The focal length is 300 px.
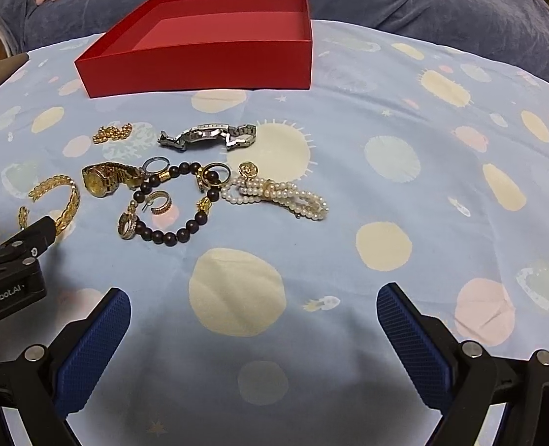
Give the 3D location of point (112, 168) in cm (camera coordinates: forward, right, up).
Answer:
(19.8, -11.9, 3.9)

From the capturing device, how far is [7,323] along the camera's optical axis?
0.445 feet

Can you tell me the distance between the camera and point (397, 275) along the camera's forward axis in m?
0.163

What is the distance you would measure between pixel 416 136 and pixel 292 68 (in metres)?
0.122

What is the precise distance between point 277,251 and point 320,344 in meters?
0.058

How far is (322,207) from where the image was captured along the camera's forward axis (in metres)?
0.179

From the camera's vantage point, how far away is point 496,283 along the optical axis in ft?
0.507

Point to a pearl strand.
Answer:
(279, 197)

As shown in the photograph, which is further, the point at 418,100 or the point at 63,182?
the point at 418,100

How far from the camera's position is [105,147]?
223 mm

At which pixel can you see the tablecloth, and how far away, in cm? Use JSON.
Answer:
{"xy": [448, 175], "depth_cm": 20.5}

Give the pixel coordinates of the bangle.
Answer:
(54, 202)

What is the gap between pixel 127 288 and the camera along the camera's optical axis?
15.8 cm

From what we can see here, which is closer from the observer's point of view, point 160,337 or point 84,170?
point 160,337

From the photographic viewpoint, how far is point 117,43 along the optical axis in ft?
0.964

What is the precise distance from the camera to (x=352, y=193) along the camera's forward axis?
0.643 ft

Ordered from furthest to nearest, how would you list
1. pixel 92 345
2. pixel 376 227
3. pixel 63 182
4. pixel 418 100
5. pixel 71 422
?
pixel 418 100, pixel 63 182, pixel 376 227, pixel 71 422, pixel 92 345

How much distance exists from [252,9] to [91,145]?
33.1cm

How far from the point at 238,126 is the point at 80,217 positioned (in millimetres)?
141

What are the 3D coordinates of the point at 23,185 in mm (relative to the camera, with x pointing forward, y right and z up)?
(200, -223, 29)
